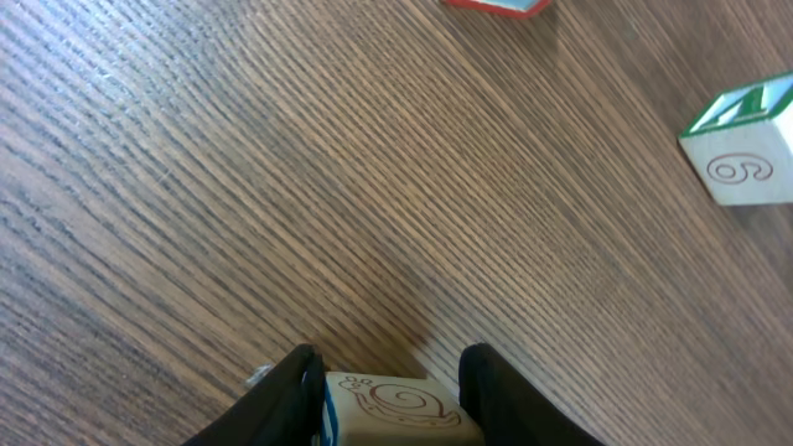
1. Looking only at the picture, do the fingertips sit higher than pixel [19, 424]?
Yes.
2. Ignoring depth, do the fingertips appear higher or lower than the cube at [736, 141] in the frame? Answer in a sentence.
In the frame, the fingertips appear lower than the cube at [736, 141].
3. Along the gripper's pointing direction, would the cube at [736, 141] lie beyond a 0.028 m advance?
Yes.
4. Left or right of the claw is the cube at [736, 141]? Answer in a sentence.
The side of the gripper that the cube at [736, 141] is on is the right.
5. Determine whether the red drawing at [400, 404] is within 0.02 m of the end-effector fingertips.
Yes.
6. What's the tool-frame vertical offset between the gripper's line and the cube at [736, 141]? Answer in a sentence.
The TCP, moving up or down in the tool frame to center on the cube at [736, 141], needs to go 0.040 m up.
